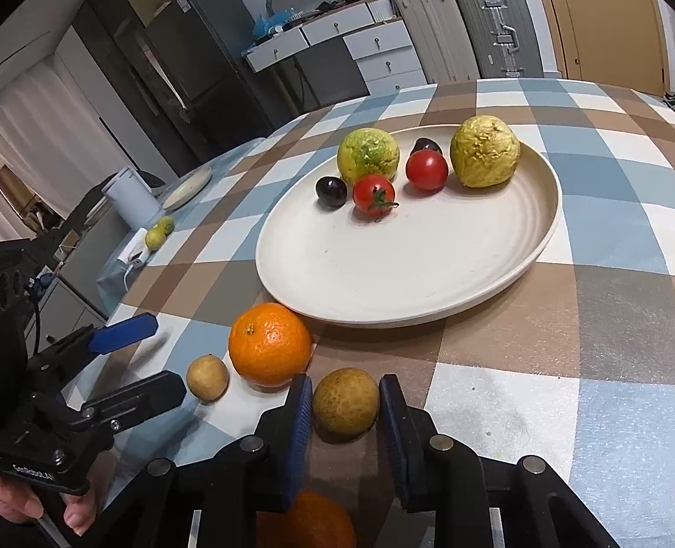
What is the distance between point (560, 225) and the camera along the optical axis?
0.15 metres

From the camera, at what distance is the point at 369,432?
121mm

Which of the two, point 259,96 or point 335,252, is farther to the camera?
point 259,96

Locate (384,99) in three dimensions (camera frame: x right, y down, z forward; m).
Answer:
(0.077, -0.296, 0.461)

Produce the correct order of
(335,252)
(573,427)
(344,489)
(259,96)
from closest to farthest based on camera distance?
(573,427), (344,489), (335,252), (259,96)

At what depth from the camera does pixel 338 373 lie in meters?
0.12

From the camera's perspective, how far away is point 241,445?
7.2cm

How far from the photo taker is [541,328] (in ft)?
0.39

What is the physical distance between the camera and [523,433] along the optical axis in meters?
0.09

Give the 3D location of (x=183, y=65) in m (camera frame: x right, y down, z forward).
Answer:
(-1.218, -1.713, 1.843)

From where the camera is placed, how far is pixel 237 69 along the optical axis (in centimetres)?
181.3

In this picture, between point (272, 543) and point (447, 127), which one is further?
point (447, 127)

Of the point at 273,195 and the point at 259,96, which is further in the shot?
the point at 259,96

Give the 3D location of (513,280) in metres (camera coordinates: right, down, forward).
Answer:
(0.074, 0.001, 0.117)

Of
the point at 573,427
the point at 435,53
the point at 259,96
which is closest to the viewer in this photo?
the point at 573,427

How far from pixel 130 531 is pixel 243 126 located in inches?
105.74

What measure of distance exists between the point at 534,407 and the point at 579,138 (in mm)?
258

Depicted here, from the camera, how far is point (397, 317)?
0.409 feet

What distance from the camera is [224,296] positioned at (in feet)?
0.79

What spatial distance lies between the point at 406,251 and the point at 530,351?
0.313ft

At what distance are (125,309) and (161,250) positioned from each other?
105 mm

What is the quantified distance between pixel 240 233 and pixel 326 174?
0.361ft

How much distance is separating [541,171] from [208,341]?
0.26 m
